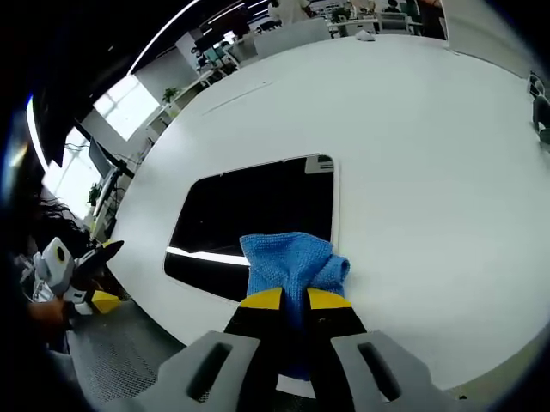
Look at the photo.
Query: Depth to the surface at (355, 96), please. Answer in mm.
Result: The depth of the surface at (355, 96) is 236 millimeters.
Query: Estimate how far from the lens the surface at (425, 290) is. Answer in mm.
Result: From where the picture was taken, the surface at (425, 290) is about 92 millimeters away.
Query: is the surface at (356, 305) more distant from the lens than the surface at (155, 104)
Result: No
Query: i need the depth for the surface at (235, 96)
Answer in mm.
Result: The estimated depth of the surface at (235, 96) from the camera is 473 millimeters.
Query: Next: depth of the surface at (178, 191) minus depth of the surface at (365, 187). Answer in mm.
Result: Measured from the camera, the surface at (178, 191) sits behind the surface at (365, 187) by 142 millimeters.
